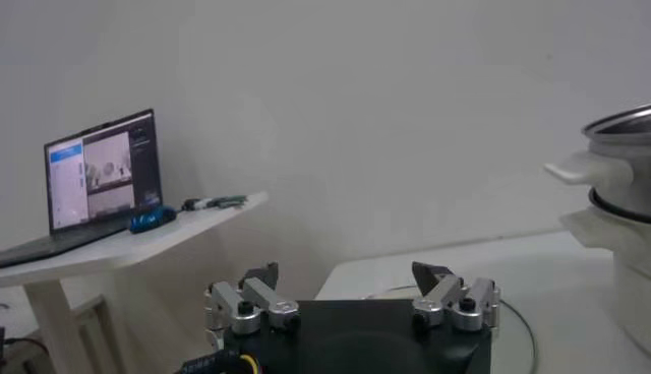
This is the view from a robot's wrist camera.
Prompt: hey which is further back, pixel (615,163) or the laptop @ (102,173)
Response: The laptop @ (102,173).

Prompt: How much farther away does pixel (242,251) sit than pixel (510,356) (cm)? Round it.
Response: 46 cm.

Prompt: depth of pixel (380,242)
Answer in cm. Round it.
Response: 74 cm.

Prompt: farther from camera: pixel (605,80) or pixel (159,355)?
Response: Pixel (159,355).

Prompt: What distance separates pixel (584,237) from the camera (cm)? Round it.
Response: 30 cm.

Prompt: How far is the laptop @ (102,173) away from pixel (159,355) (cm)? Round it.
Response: 55 cm.

